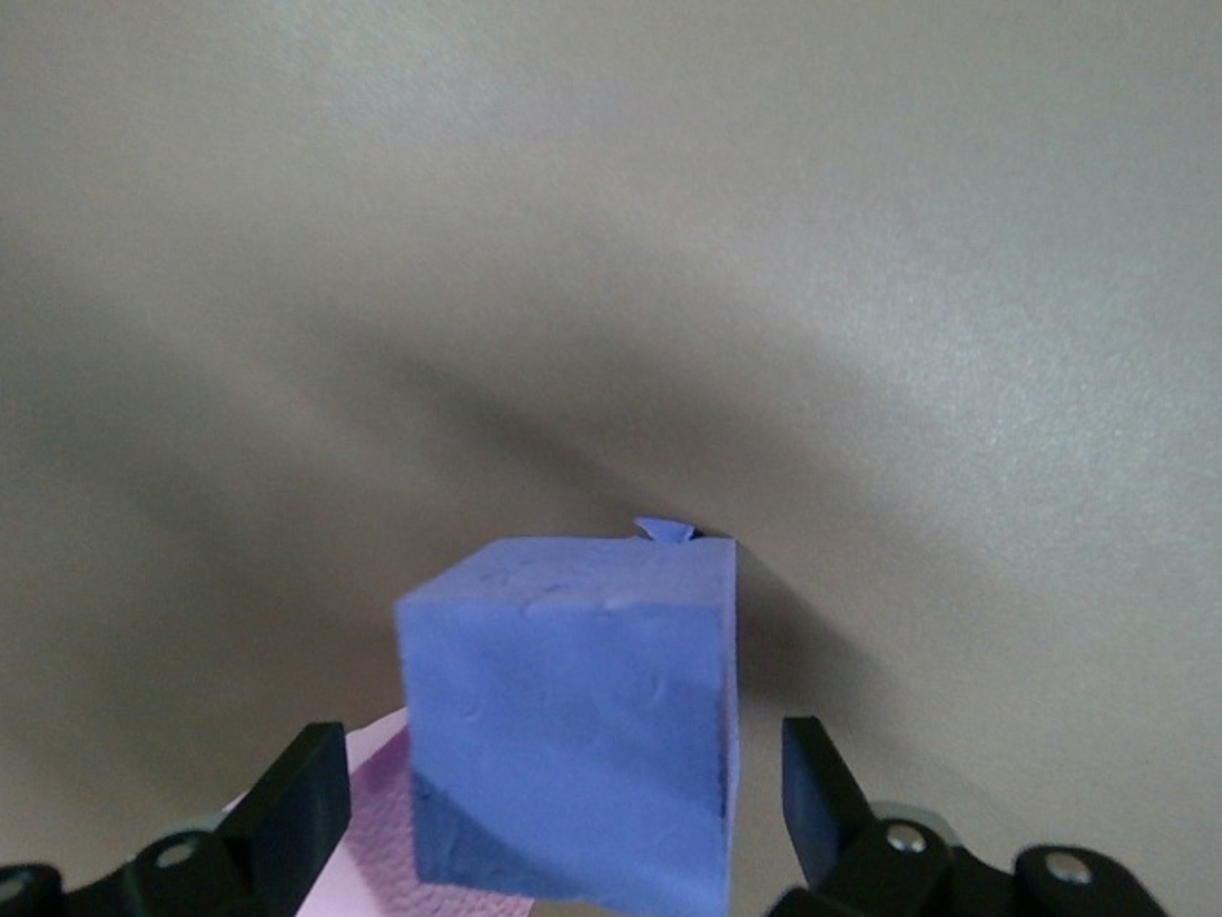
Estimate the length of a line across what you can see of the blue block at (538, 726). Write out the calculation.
True size: about 5.8 cm
Endpoints: (411, 726), (736, 726)
Apparent size = 736 - 411 = 325 px
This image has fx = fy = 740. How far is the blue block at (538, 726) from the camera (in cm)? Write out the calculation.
Depth = focal length * true size / apparent size = 740 * 5.8 / 325 = 13.2 cm
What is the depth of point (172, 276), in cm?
20.8
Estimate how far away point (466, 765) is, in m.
0.13
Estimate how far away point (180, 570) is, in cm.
21.9
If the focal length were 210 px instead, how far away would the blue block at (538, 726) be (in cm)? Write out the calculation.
Depth = focal length * true size / apparent size = 210 * 5.8 / 325 = 3.7 cm
